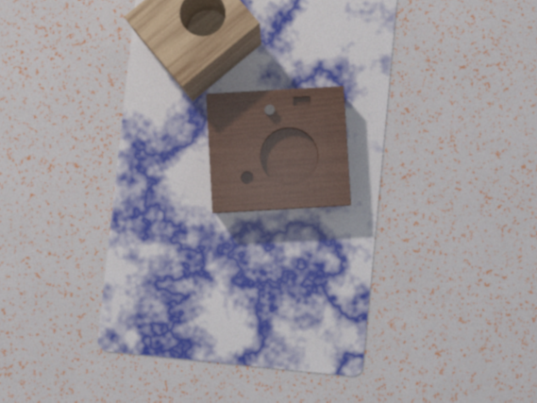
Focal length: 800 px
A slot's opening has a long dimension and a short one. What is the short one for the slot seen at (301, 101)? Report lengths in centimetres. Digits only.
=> 0.7
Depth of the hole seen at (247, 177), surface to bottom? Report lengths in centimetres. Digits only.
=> 0.9
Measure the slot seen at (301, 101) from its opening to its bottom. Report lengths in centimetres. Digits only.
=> 0.5
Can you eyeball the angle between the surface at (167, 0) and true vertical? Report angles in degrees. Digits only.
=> 90
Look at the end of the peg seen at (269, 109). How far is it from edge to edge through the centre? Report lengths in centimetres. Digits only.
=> 0.8
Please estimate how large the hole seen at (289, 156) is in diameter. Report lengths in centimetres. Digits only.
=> 4.8
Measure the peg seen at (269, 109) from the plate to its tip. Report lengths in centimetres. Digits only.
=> 0.9
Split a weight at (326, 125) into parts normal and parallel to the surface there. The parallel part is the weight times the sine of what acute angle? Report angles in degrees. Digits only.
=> 0
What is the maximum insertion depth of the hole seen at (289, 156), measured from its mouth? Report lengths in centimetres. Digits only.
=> 0.9
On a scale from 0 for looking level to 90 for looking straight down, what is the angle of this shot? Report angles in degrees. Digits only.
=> 89
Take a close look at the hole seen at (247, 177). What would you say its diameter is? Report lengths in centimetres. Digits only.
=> 1.1
